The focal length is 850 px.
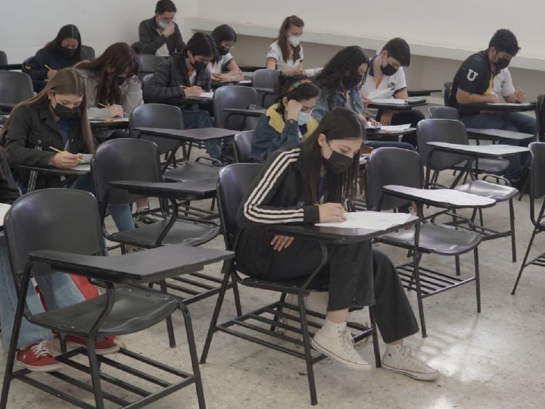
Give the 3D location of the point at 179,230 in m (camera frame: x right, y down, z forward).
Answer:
(-0.41, 0.11, 3.74)

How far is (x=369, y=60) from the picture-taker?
609 cm

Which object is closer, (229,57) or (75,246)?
(75,246)

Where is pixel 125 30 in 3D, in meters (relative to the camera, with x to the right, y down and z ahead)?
(-1.70, -2.01, 9.83)

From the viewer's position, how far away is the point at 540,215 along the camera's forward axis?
4.39m

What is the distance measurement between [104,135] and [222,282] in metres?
2.17

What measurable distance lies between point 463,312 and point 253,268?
4.52 feet

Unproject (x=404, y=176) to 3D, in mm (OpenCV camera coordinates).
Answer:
(641, -134, 4101)

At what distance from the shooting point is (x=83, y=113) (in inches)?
160

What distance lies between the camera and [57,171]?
148 inches

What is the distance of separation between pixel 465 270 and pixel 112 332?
279 centimetres

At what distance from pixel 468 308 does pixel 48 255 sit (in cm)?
235

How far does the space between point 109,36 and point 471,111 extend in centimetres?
470

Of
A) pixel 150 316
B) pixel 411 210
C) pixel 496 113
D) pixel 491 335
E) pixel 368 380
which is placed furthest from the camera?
pixel 496 113

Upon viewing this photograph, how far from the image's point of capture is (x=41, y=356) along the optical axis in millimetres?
2921

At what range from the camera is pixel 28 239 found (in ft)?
8.96

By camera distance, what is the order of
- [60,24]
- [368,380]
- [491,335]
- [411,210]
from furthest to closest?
1. [60,24]
2. [411,210]
3. [491,335]
4. [368,380]

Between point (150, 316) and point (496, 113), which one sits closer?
point (150, 316)

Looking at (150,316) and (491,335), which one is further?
(491,335)

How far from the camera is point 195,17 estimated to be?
426 inches

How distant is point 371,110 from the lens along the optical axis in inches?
278

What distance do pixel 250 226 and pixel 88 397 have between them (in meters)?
0.82

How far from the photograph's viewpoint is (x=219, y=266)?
4.46 m
